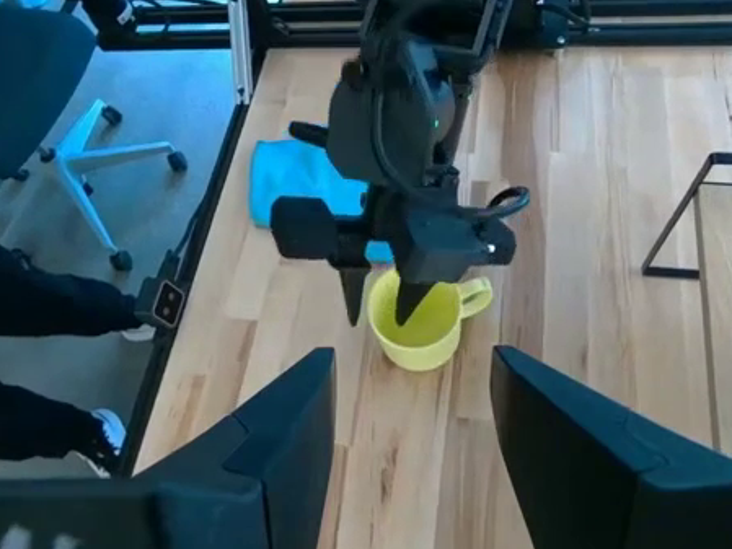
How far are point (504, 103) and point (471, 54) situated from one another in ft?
1.316

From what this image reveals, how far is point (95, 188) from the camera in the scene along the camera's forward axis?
189.3cm

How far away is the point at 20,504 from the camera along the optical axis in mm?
34

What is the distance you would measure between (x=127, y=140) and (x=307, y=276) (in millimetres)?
1653

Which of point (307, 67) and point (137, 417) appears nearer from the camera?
point (137, 417)

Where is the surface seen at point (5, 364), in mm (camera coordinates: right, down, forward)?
(-1133, 282, 1651)

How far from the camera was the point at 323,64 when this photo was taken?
773 mm

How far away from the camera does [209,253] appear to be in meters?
0.656

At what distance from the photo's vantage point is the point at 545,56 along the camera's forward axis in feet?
2.345

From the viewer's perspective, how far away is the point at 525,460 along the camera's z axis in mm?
88

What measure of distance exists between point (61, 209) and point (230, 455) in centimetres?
212.1

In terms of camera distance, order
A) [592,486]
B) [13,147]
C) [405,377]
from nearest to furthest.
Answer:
[592,486] → [405,377] → [13,147]

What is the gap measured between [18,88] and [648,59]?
4.647ft

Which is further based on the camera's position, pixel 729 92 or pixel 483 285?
pixel 729 92

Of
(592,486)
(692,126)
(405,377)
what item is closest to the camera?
(592,486)

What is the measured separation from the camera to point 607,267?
570mm

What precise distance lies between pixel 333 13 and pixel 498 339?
54.9 centimetres

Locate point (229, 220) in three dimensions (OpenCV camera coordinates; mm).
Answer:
(-174, -68, 672)

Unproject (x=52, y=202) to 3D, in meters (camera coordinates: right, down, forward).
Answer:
(-1.125, -0.257, 1.893)

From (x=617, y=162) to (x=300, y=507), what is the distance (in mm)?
655

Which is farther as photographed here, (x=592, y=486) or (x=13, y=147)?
(x=13, y=147)

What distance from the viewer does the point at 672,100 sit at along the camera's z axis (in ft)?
2.138

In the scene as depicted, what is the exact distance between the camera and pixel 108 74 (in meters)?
2.153
